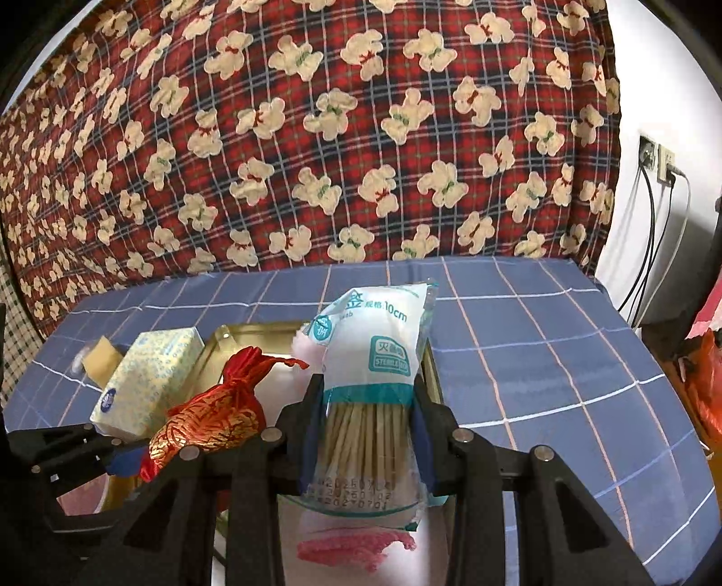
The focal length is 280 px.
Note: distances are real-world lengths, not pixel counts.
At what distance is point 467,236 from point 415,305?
343mm

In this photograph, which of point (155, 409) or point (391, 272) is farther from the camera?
point (391, 272)

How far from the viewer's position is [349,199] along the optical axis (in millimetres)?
383

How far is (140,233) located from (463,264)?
1.856 feet

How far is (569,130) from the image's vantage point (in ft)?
0.918

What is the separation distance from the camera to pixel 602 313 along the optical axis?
0.283 meters

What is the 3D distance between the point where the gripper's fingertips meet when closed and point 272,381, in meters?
0.087

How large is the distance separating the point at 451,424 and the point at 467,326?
23.5 centimetres

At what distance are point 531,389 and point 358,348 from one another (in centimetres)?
20.6

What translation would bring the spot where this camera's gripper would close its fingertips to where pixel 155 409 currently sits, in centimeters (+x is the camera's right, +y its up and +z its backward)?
(-16.7, -4.3, -3.5)

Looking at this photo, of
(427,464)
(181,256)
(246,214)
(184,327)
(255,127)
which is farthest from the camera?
(181,256)

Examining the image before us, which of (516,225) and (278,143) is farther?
(516,225)

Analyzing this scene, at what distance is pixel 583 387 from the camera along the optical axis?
0.671 feet

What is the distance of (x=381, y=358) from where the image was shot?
0.100 metres

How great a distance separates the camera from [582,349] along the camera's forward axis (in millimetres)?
243

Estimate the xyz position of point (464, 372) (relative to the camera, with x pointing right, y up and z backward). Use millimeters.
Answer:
(95, -59, -247)

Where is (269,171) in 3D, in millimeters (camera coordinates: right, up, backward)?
(-135, 197, -341)

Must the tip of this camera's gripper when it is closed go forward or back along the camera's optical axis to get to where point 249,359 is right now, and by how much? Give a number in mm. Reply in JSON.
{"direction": "forward", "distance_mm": 36}

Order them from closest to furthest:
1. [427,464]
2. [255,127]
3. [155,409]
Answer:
[427,464]
[155,409]
[255,127]

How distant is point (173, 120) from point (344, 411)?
44.6 cm

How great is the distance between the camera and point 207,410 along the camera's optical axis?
12.6 cm

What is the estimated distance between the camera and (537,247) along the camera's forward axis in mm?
412

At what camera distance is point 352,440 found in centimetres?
8.7

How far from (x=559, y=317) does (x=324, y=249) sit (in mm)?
360

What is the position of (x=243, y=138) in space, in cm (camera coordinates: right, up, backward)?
(-16.7, 23.8, -30.3)

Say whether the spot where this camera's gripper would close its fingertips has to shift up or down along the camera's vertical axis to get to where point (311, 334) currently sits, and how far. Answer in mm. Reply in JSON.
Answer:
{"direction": "up", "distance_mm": 26}

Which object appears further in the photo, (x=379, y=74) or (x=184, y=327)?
(x=184, y=327)
